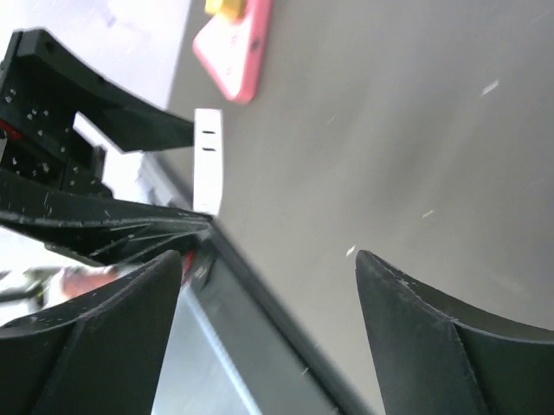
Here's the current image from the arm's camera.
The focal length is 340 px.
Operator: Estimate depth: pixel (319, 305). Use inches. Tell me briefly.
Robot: About 15.2 in.
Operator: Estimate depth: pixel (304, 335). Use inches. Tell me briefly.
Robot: About 16.0 in.
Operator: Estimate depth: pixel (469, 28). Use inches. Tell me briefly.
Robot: About 10.4 in.
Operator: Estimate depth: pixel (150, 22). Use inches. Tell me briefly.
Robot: About 26.8 in.
